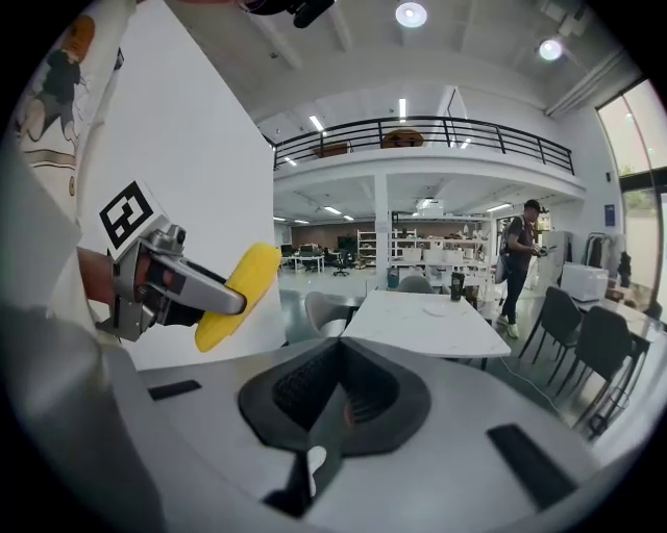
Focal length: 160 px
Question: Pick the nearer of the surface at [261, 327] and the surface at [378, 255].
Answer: the surface at [261, 327]

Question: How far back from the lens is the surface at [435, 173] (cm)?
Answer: about 240 cm

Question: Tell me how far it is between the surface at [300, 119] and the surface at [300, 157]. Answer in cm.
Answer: about 297 cm

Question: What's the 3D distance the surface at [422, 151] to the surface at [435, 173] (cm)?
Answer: about 46 cm

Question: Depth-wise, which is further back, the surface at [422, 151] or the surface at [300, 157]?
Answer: the surface at [300, 157]

